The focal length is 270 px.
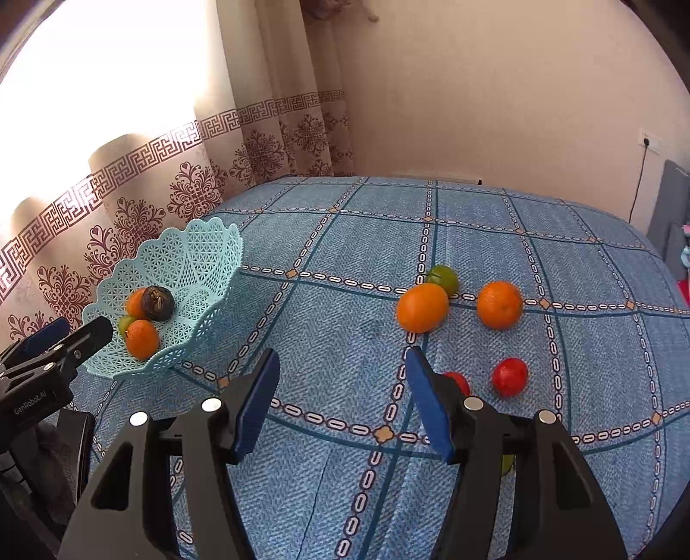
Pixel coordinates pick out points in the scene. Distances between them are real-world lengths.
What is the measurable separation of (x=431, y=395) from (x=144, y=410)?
0.752 feet

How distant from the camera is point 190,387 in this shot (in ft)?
0.598

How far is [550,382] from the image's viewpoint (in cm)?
14.5

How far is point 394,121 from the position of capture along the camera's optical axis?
962 millimetres

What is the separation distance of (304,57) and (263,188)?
0.506 meters

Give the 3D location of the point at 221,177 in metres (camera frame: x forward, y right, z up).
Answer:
(0.522, -0.274, 0.242)

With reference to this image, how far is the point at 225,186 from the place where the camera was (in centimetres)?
53.5

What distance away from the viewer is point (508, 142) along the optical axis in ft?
2.744

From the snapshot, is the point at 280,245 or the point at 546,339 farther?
the point at 280,245

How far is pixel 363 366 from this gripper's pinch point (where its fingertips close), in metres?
0.066

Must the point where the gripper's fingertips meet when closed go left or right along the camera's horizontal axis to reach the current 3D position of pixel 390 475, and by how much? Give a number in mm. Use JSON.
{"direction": "right", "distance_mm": 27}

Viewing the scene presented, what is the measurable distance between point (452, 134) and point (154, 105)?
105.1cm

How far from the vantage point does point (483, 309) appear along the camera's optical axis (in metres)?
0.186

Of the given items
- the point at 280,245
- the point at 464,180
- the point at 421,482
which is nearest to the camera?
the point at 421,482

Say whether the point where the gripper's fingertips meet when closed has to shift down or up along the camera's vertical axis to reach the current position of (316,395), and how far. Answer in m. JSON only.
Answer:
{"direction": "down", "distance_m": 0.041}

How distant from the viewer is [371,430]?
0.497 feet

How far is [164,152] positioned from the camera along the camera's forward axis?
356 millimetres

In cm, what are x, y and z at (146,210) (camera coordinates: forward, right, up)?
(39.6, -37.7, 14.3)

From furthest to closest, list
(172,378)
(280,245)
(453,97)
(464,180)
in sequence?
(464,180) → (453,97) → (280,245) → (172,378)

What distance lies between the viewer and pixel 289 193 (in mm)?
442

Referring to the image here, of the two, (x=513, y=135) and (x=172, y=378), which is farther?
(x=513, y=135)

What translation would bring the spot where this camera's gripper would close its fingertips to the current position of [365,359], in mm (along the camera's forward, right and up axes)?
(64, 16, -19)

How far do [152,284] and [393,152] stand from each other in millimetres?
1087

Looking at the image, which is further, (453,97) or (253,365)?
(453,97)

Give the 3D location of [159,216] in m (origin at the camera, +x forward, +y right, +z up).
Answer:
(0.424, -0.361, 0.135)

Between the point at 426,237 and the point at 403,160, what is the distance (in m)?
0.947

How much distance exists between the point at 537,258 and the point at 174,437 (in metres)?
0.332
